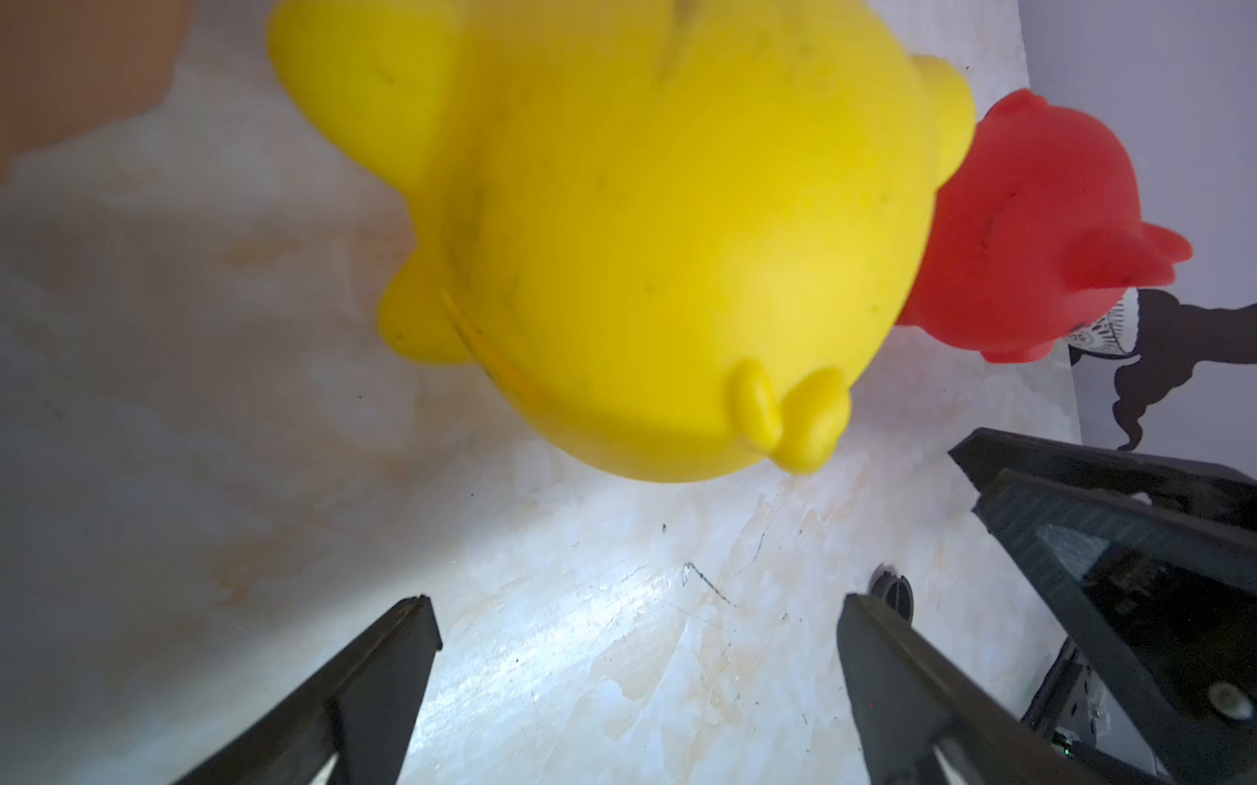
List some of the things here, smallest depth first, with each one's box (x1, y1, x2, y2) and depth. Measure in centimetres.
- yellow rubber toy: [269, 0, 975, 481], 6.0 cm
- red rubber toy: [899, 90, 1192, 363], 19.4 cm

